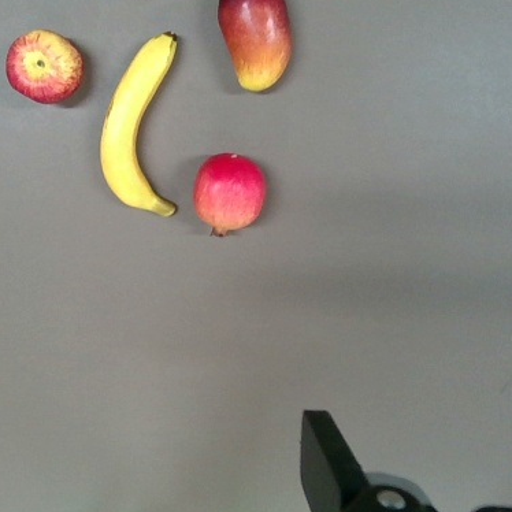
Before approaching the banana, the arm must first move 2.8 centimeters to the left and 18.8 centimeters up.
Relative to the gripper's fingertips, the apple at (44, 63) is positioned 12.1 centimeters to the left, 20.0 centimeters up and 37.3 centimeters forward.
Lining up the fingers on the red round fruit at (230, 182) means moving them 6.1 centimeters to the right and 8.4 centimeters up.
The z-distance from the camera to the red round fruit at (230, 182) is 52.5 centimeters.
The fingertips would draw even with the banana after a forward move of 39.4 centimeters.
